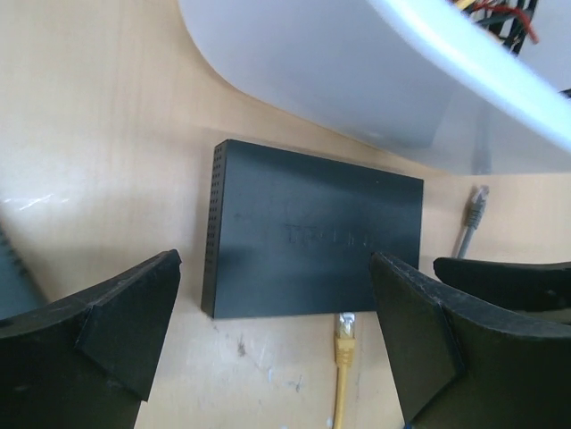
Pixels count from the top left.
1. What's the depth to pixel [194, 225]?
0.201 m.
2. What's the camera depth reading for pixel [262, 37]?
0.142 m.
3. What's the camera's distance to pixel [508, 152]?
0.195 m.
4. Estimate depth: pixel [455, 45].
0.094 m.
